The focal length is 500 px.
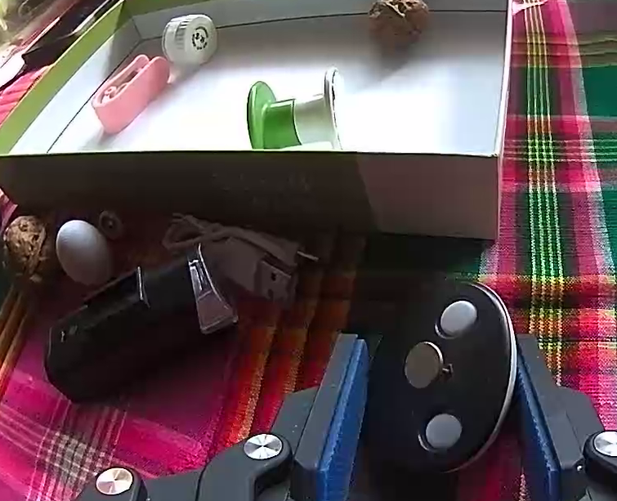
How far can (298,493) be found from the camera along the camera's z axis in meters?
0.077

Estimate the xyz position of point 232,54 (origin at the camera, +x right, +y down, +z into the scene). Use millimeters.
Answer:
(-45, -103, 255)

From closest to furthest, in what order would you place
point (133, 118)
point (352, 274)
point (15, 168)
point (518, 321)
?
point (518, 321) → point (352, 274) → point (15, 168) → point (133, 118)

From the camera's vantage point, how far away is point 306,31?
24.8cm

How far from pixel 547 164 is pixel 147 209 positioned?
147 mm

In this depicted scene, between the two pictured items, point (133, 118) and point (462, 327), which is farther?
point (133, 118)

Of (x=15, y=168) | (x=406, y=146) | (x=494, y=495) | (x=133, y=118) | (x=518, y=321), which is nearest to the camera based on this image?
(x=494, y=495)

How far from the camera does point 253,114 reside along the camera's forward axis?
0.161 meters

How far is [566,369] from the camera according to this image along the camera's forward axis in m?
0.114

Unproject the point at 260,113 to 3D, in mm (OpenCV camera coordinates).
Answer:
(-17, -45, 165)

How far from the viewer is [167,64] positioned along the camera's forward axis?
0.251 meters

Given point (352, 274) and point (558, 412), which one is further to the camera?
point (352, 274)

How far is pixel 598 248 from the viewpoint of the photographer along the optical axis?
0.130 meters

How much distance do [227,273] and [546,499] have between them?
111 millimetres

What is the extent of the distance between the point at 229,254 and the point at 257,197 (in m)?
0.020

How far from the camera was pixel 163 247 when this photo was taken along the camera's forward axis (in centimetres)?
18.1

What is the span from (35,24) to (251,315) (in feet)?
1.786

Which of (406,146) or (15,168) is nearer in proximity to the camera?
(406,146)

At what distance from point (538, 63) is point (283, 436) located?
18.4 cm

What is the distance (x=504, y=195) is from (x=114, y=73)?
9.86 inches

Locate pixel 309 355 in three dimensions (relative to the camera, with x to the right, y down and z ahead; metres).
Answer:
(0.000, 0.029, 0.140)

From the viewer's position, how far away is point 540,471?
73 millimetres

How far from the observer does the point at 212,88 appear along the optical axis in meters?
0.239
